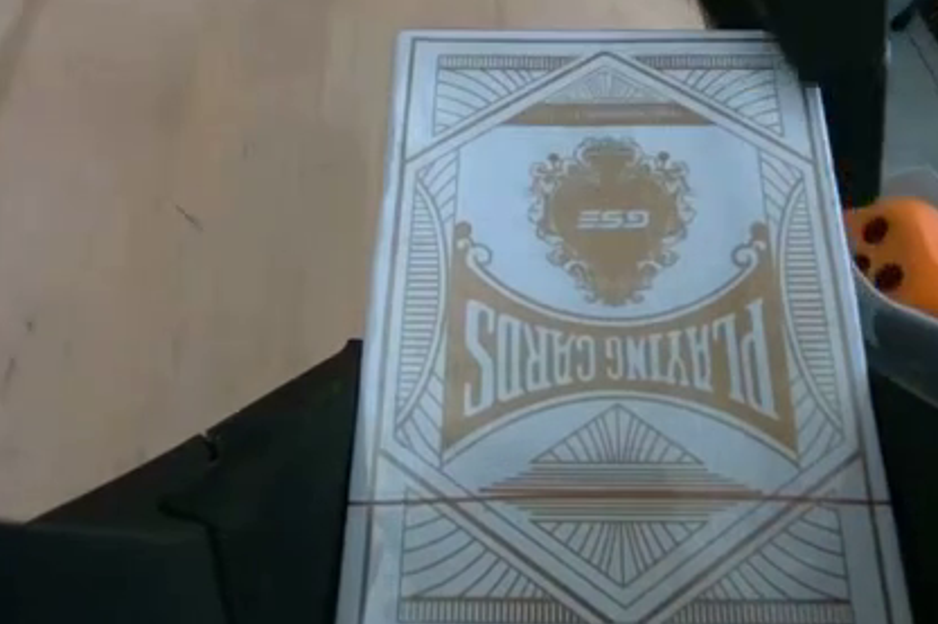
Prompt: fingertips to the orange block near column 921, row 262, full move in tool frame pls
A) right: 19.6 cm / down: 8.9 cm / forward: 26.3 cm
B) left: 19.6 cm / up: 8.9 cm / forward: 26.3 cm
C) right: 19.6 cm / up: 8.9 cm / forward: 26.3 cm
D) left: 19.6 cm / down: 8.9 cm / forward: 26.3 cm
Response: A) right: 19.6 cm / down: 8.9 cm / forward: 26.3 cm

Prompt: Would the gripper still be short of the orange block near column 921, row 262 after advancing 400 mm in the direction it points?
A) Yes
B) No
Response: B) No

